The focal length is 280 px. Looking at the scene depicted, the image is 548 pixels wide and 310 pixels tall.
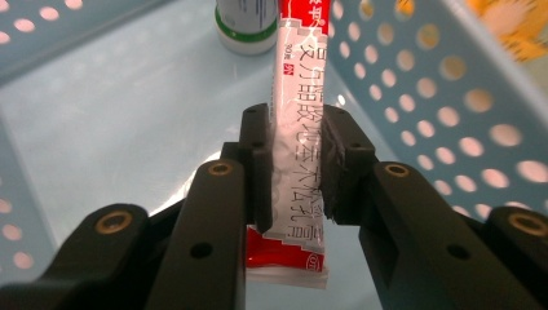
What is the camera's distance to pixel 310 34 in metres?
0.090

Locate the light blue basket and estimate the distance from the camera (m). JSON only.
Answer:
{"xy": [453, 97], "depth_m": 0.110}

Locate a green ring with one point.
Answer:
(247, 36)

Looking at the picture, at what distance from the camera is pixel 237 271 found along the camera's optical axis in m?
0.050

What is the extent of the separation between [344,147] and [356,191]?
15 millimetres

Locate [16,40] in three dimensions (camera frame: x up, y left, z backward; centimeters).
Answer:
(6.6, 14.9, -16.1)

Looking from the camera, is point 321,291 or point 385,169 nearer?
point 385,169

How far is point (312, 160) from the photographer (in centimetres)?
9.4

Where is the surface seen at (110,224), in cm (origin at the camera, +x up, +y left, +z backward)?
(-1.5, 3.6, -6.2)

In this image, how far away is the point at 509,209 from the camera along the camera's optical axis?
6.8 centimetres

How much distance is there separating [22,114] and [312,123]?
0.182 m

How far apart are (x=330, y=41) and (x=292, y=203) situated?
11.4cm

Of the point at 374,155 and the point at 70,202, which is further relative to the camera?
the point at 70,202

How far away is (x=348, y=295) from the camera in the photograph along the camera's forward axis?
5.93 inches

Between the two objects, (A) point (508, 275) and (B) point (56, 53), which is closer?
(A) point (508, 275)

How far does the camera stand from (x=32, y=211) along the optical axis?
0.151 metres

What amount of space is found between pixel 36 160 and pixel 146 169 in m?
0.065

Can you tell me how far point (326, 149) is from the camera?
0.299ft

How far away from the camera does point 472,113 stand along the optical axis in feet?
0.347
